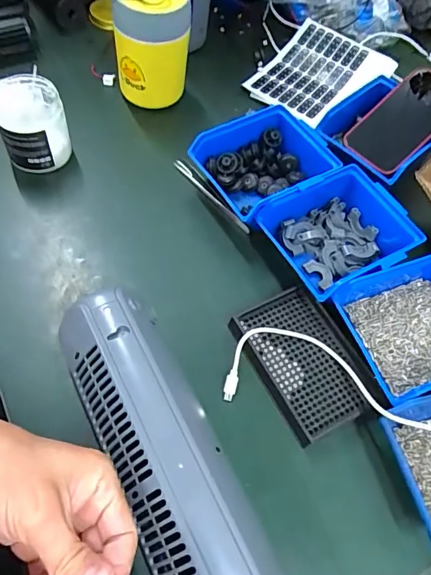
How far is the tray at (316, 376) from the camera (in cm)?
42.5
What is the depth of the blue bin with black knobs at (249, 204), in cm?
51.5
